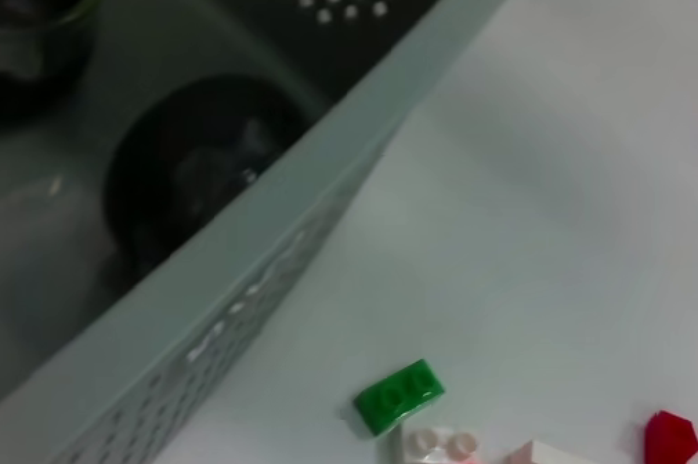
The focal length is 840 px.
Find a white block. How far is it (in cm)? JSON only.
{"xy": [425, 446], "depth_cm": 29.3}
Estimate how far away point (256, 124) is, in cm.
25.6
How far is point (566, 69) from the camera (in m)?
0.447
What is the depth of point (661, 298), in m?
0.388
